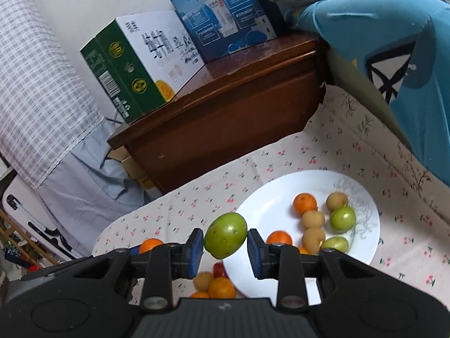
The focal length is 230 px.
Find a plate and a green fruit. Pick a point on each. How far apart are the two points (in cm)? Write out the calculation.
Plate: pixel (258, 210), depth ≈ 33.6 cm
Green fruit: pixel (225, 240), depth ≈ 14.1 cm
Gap in the image plane ≈ 4.9 cm
Depth gap = 33.6 − 14.1 = 19.5 cm
Straight-line distance = √(gap in the image plane² + depth gap²) = √(4.9² + 19.5²) = 20.1 cm
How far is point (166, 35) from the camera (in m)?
0.464
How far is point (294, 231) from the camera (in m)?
0.285
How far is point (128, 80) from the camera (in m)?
0.390
